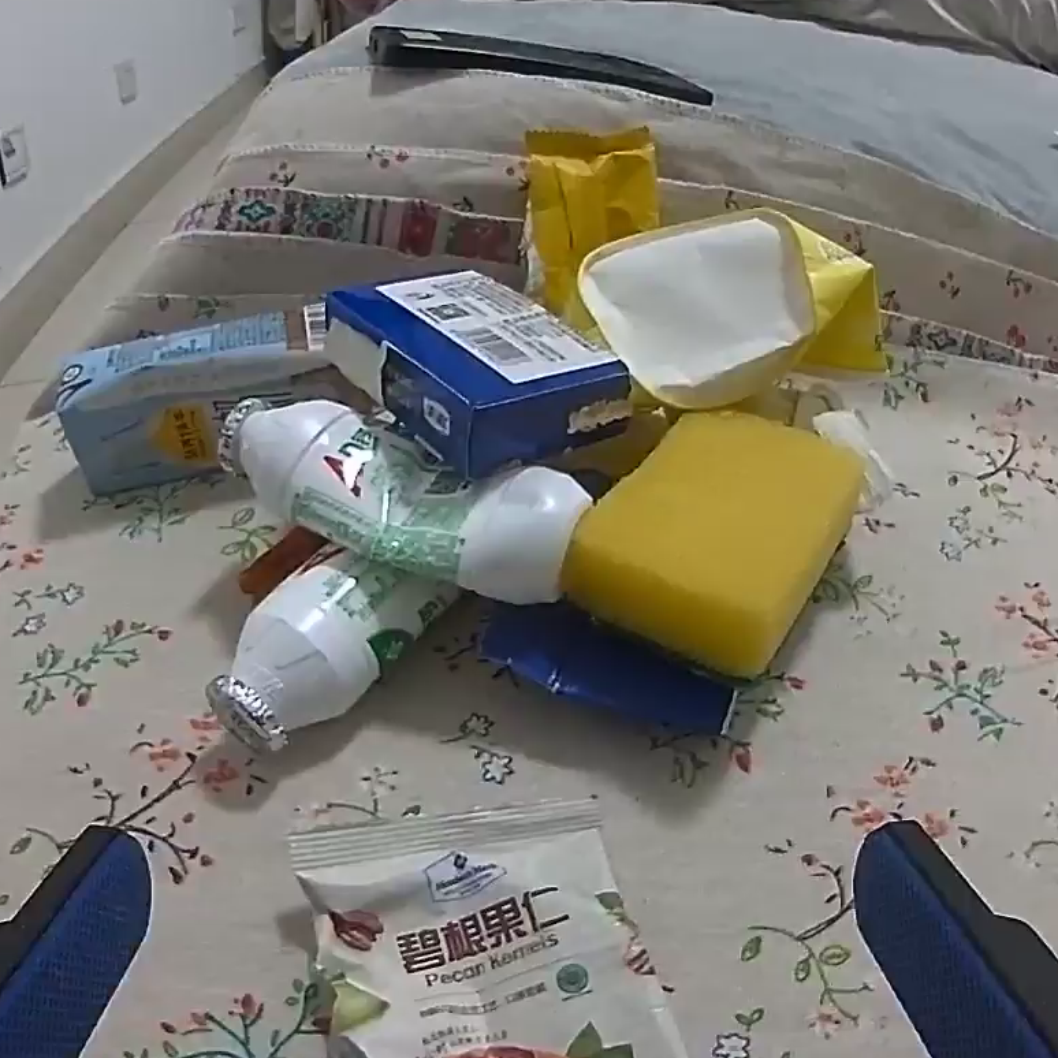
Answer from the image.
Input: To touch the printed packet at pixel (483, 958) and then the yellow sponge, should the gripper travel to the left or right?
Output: right
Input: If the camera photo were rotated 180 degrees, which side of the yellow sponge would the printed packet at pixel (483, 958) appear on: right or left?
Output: right
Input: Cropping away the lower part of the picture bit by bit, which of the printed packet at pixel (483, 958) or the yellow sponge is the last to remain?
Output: the yellow sponge
